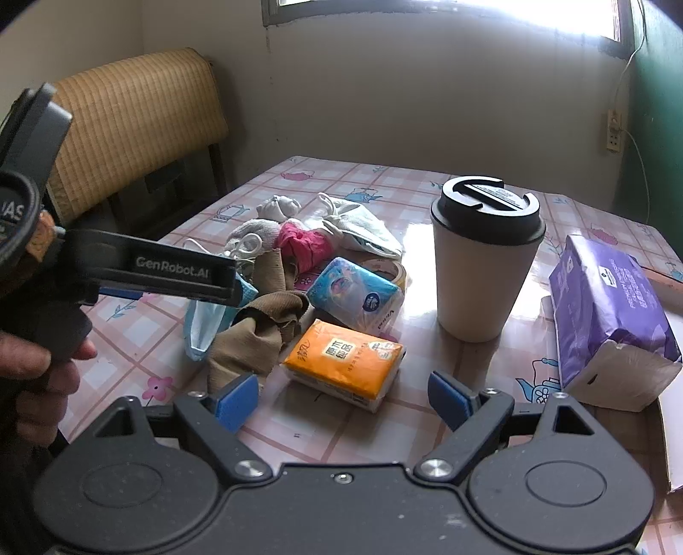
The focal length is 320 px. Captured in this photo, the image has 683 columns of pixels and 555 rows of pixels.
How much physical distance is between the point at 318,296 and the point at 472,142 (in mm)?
1028

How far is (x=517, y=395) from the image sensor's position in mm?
208

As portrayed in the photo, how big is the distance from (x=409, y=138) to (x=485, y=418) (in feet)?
3.877

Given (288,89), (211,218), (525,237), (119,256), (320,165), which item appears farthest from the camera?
(288,89)

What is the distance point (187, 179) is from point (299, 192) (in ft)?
3.927

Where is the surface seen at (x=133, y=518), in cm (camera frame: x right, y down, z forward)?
(-3.6, 3.7, 3.5)

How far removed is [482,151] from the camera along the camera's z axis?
0.991 meters

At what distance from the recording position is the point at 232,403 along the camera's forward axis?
0.100 meters

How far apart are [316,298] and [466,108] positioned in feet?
3.372

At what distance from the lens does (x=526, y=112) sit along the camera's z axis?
32.86 inches

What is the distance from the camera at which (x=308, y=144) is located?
118.5 cm

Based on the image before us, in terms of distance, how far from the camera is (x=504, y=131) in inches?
35.85

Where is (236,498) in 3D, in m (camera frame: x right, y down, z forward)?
(-0.019, 0.036, 0.047)

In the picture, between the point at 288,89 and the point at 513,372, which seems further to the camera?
the point at 288,89

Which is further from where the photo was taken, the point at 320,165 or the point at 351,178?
the point at 320,165

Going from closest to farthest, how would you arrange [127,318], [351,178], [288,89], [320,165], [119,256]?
1. [119,256]
2. [127,318]
3. [351,178]
4. [320,165]
5. [288,89]

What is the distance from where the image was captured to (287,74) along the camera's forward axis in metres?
1.003

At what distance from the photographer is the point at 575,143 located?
2.690ft

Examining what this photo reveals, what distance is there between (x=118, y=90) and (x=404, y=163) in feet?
3.470

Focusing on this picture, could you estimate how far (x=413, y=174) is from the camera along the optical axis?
574 mm

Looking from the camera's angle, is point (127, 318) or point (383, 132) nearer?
point (127, 318)

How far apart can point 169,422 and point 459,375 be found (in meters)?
0.207

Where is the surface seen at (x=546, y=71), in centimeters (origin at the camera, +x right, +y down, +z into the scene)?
(69.4, -78.1, 70.5)
